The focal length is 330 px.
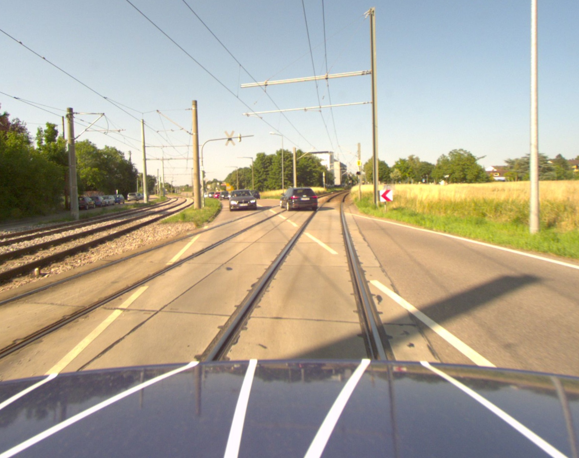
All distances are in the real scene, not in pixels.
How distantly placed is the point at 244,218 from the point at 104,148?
65.9 metres

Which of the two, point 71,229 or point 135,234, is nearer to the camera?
point 135,234

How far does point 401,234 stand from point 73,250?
33.6ft

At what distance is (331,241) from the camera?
957 cm

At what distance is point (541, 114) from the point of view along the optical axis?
7793 millimetres

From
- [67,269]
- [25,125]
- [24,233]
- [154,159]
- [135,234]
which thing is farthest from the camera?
[154,159]

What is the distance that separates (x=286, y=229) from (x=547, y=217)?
7298 millimetres

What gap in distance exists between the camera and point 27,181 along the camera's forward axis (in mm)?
23350

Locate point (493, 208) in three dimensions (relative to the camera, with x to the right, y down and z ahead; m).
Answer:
(6.25, -0.71, 11.12)

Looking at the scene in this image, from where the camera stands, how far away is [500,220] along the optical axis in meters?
10.6

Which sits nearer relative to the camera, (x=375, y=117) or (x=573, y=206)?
(x=573, y=206)

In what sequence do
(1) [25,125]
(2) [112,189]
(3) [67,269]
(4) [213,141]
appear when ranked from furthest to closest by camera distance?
1. (2) [112,189]
2. (1) [25,125]
3. (4) [213,141]
4. (3) [67,269]

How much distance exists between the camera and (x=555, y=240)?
7.24 metres

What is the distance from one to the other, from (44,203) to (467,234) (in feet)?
106

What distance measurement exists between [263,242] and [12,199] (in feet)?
78.9

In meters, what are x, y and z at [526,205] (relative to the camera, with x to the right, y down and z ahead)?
(6.40, -0.69, 9.87)

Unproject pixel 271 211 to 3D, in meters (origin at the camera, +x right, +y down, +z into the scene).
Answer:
(-1.28, -1.16, 20.76)

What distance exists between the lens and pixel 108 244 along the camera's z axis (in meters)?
11.1

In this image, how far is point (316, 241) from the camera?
9.57 m

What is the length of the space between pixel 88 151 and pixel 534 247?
75.6 meters

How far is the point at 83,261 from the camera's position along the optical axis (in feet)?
27.4

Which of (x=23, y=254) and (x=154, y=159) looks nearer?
(x=23, y=254)

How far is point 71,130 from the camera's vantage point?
64.2ft
